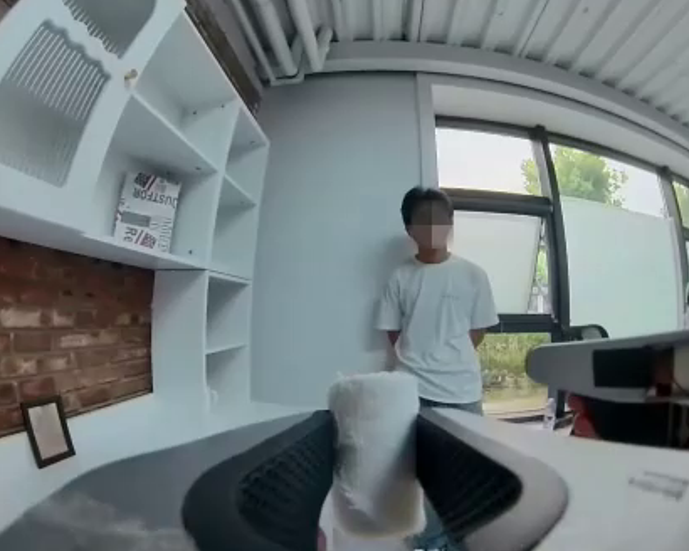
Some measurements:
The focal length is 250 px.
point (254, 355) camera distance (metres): 1.27
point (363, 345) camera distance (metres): 1.21
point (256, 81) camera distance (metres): 1.45
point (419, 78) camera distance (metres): 1.38
